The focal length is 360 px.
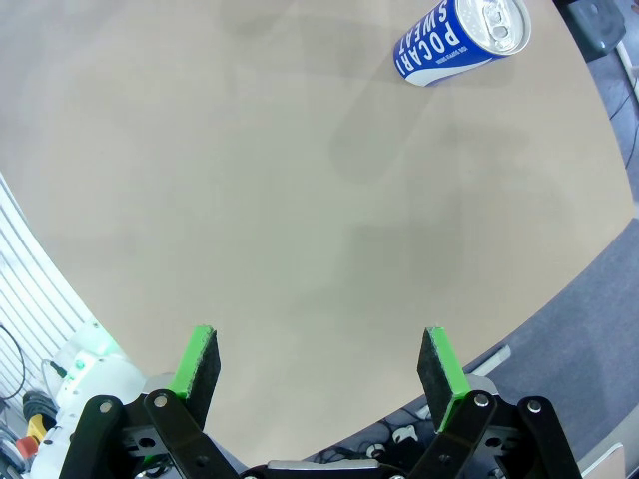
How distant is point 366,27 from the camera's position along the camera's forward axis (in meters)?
0.27

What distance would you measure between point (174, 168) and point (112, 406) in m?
0.25

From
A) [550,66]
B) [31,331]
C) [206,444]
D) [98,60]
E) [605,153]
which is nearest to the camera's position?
[206,444]

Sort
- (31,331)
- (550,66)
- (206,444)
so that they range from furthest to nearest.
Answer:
1. (31,331)
2. (550,66)
3. (206,444)

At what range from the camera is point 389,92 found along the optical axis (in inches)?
11.41

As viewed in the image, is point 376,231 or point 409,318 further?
point 409,318

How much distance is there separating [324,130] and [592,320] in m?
1.80

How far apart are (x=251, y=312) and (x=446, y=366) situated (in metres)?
0.25

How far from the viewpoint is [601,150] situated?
0.32 metres

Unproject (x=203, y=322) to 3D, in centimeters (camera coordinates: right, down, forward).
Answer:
(-11.4, 7.3, 33.1)

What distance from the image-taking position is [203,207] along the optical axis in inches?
11.91

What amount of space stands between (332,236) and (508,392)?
162.7 cm

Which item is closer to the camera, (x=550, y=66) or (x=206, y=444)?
(x=206, y=444)

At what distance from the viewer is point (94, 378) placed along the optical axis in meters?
0.41

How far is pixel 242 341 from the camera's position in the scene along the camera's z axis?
13.38 inches

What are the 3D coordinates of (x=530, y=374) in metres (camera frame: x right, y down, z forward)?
(1.003, 0.612, 1.454)

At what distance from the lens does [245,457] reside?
38.4 cm

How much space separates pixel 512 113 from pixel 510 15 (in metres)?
0.16

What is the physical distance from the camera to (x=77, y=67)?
0.26 m

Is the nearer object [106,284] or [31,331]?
[106,284]

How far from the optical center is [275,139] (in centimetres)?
29.3

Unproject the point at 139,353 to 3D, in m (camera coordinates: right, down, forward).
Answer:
(-0.191, 0.112, 0.335)

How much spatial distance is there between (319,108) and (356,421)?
13.07 inches
